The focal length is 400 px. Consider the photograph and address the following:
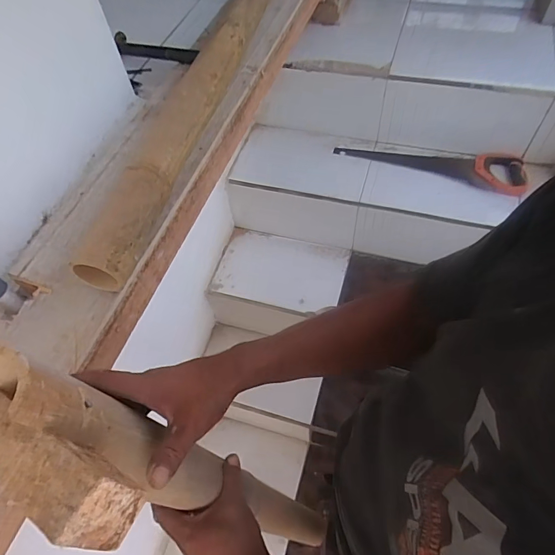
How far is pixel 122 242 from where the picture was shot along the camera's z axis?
502mm

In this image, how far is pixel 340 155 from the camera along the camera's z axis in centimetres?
119.3

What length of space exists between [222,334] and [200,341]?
77 mm

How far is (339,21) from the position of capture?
1.255m

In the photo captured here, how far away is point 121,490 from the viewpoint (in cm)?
24.0

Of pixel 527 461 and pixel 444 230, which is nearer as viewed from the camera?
pixel 527 461

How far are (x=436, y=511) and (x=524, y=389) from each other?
9.0cm

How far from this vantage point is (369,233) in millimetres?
1169

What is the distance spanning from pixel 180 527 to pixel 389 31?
4.596 feet

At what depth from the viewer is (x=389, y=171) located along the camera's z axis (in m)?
1.118

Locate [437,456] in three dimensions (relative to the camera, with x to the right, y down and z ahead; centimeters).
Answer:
(11.1, 12.4, 28.1)

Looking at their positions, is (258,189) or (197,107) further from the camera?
(258,189)

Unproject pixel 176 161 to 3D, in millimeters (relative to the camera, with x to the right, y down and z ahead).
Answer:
(-145, -167, 583)

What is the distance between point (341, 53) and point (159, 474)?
137.1cm

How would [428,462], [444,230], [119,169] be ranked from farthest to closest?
[444,230] > [119,169] > [428,462]

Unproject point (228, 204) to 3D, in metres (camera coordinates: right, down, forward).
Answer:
(-0.152, -0.224, 1.249)

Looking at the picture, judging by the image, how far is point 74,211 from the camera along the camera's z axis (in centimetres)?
61.8

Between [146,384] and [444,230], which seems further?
[444,230]

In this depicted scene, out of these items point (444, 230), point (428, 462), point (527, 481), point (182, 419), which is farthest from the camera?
point (444, 230)

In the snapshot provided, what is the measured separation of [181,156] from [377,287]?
2.426ft

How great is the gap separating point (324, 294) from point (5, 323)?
32.93 inches

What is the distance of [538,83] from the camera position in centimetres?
137.5

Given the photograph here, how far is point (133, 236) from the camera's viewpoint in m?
0.521
